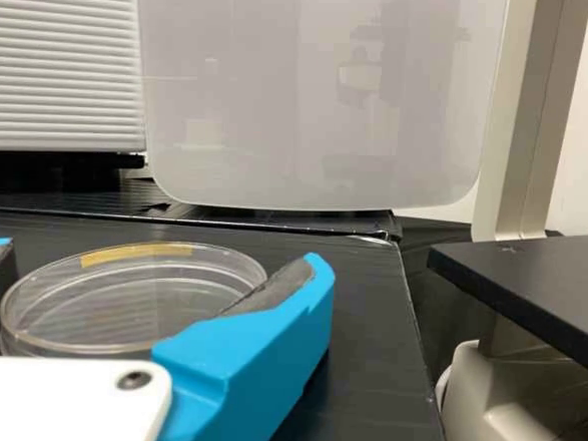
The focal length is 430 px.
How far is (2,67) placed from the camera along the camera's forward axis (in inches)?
13.74

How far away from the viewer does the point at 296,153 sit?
29.6 cm

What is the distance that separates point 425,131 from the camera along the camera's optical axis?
295mm

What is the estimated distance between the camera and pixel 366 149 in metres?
0.297

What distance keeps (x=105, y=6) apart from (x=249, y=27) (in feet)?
0.511

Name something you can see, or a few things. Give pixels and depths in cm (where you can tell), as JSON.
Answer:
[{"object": "clear round petri dish", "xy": [131, 289]}, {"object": "smooth white box", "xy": [312, 89], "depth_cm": 28.6}]

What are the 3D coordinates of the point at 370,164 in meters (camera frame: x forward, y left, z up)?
(0.300, -0.053, 0.039)

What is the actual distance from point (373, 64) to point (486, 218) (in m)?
0.131

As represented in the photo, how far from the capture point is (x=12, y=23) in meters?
0.340

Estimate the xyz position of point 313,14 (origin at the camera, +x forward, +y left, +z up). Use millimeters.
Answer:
(268, -12, 126)

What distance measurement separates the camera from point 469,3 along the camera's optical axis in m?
0.269

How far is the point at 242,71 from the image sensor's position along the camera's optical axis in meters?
0.281

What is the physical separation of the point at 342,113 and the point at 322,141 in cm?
2.3

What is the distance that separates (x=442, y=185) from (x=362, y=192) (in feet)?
0.189

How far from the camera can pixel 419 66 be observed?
28.1 centimetres
